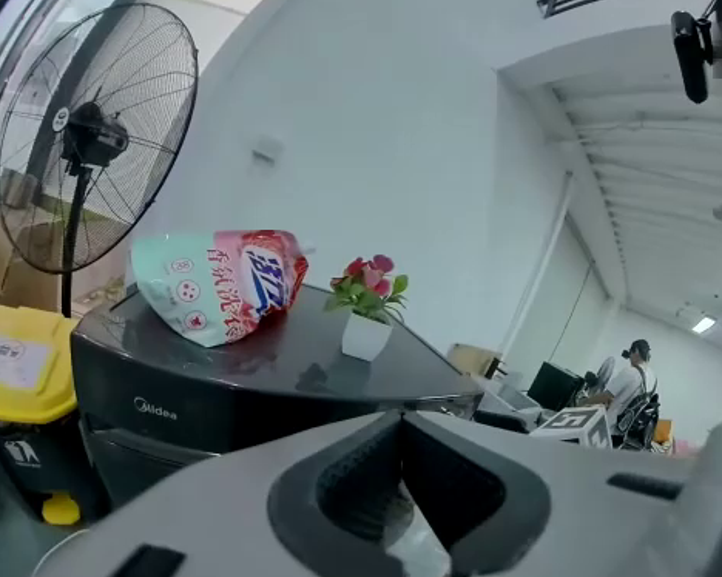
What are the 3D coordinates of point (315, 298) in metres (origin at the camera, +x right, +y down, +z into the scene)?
(-0.116, 0.025, 0.595)

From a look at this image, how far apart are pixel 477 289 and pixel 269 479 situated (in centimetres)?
153.8

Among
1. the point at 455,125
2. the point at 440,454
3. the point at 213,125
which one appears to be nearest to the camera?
the point at 440,454

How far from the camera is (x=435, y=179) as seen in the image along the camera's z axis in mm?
1062

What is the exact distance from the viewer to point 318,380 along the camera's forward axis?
0.851ft

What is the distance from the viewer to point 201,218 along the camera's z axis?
78.8cm

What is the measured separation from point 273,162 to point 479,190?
3.466 feet

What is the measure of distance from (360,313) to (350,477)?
0.882 feet

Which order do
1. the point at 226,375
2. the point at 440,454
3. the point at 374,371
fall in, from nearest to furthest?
the point at 440,454, the point at 226,375, the point at 374,371

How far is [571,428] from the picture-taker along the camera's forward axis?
0.149 m

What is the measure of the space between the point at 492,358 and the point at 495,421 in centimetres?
157.3

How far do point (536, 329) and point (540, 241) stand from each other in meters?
1.125

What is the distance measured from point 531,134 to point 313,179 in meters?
1.519

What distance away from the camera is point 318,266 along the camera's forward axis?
3.271 feet

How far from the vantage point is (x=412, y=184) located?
1.032 m

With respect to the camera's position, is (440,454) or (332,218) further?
(332,218)

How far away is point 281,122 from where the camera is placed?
784 millimetres

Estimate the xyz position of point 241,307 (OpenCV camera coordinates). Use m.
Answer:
(-0.138, 0.021, 0.259)

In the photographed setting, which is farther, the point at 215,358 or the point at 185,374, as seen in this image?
the point at 215,358

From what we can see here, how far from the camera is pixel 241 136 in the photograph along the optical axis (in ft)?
2.467

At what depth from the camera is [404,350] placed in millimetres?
461

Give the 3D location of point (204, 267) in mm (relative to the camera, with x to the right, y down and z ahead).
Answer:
(-177, -24, 244)

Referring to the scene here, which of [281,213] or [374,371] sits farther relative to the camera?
[281,213]
